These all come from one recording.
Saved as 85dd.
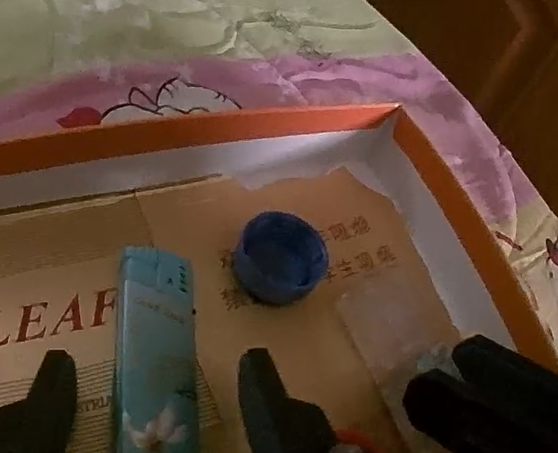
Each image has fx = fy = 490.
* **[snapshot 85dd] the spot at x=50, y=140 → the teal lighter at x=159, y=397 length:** 8.1 cm
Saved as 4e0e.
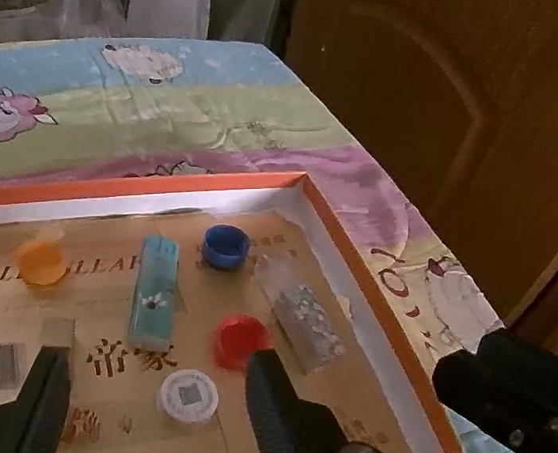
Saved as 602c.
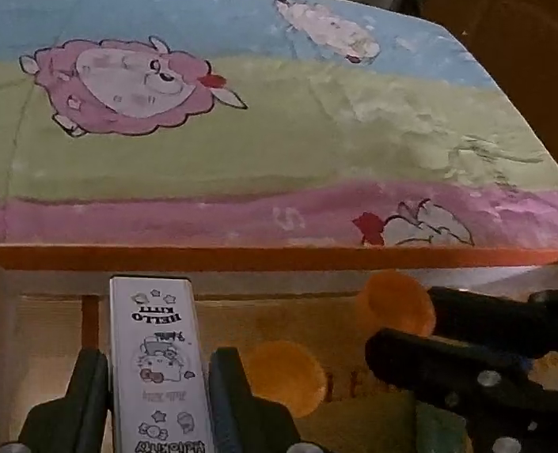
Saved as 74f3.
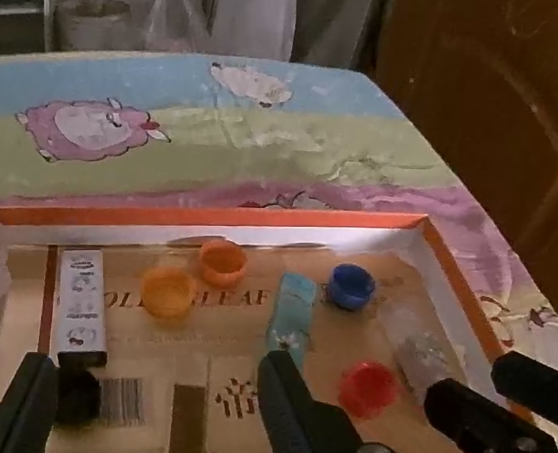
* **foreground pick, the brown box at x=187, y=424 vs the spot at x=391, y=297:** the brown box at x=187, y=424
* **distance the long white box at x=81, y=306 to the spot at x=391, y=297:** 19.8 cm
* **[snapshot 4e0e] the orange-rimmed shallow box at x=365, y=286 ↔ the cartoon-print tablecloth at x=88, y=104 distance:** 29.9 cm
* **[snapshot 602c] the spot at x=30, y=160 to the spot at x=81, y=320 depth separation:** 4.6 cm
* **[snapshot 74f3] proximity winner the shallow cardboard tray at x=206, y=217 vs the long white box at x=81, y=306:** the long white box
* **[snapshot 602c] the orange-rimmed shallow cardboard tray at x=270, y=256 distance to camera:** 18.2 cm
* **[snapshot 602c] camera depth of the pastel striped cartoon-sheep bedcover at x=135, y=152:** 23.8 cm
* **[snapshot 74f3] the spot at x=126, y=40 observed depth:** 154.4 cm
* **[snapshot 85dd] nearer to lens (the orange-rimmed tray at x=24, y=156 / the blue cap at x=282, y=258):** the orange-rimmed tray
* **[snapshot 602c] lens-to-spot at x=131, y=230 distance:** 20.6 cm
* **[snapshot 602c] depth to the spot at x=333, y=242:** 23.5 cm
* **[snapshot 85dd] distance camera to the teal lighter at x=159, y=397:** 11.5 cm
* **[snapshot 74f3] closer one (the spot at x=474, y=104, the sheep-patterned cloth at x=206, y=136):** the sheep-patterned cloth at x=206, y=136
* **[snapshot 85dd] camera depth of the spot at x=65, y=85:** 19.0 cm
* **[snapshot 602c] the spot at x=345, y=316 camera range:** 20.7 cm
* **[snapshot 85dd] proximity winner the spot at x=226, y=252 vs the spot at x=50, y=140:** the spot at x=50, y=140
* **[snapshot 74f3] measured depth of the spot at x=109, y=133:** 39.4 cm
